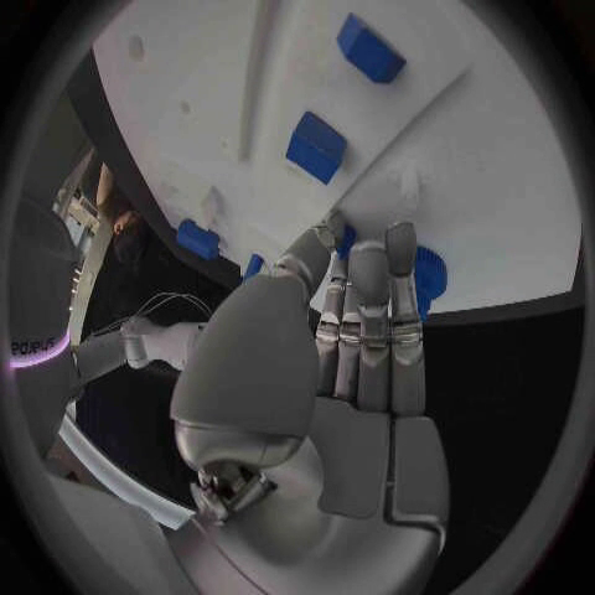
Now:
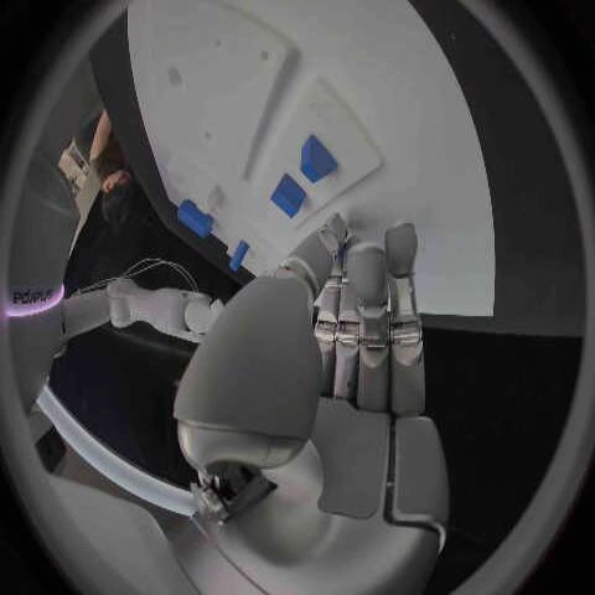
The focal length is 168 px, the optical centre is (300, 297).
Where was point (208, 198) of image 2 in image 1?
[204, 205]
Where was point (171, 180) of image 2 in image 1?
[161, 196]
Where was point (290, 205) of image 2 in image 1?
[322, 157]
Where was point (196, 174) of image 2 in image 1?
[185, 178]
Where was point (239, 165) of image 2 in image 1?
[233, 137]
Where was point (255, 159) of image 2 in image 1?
[255, 119]
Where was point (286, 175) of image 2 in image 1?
[307, 116]
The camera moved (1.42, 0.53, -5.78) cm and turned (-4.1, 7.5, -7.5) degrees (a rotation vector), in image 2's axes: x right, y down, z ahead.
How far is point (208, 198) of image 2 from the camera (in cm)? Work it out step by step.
Same point in image 1: (204, 205)
Lens distortion: too large to triangulate
Depth by eye ≈ 17.7 cm
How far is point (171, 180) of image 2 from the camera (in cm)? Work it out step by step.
Same point in image 1: (161, 196)
Lens distortion: too large to triangulate
Depth by eye ≈ 17.3 cm
